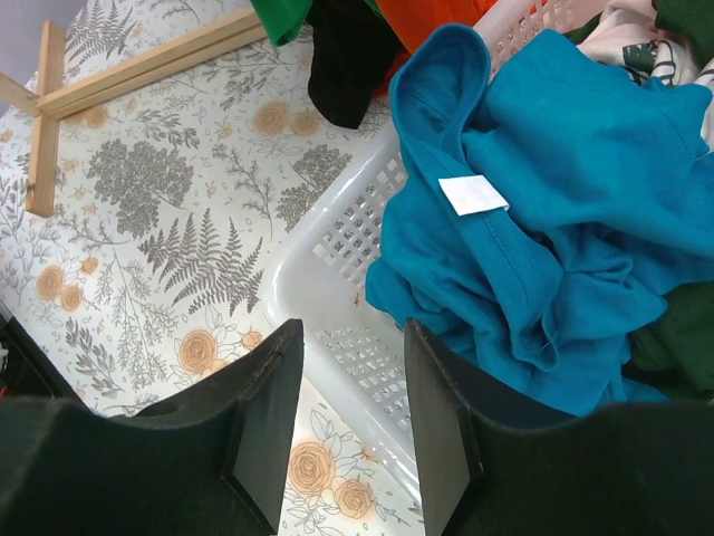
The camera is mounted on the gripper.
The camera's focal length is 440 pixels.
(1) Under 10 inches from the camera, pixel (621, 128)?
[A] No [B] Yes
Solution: [B]
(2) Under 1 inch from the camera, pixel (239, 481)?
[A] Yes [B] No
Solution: [B]
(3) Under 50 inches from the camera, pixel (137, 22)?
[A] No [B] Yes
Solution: [B]
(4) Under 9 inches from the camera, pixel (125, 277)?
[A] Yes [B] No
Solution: [B]
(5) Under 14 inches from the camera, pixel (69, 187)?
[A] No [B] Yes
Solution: [A]
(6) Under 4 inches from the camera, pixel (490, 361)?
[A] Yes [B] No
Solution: [B]
